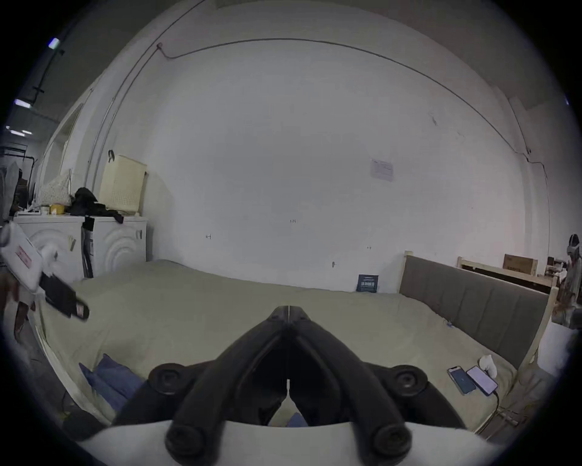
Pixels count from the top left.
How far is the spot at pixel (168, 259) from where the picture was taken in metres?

around 1.27 m

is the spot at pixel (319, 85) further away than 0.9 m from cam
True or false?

true

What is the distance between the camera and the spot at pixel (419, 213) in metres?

around 1.22 m

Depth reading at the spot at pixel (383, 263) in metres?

around 1.23 m

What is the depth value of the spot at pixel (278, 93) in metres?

around 1.22 m

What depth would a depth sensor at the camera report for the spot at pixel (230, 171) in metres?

around 1.24 m

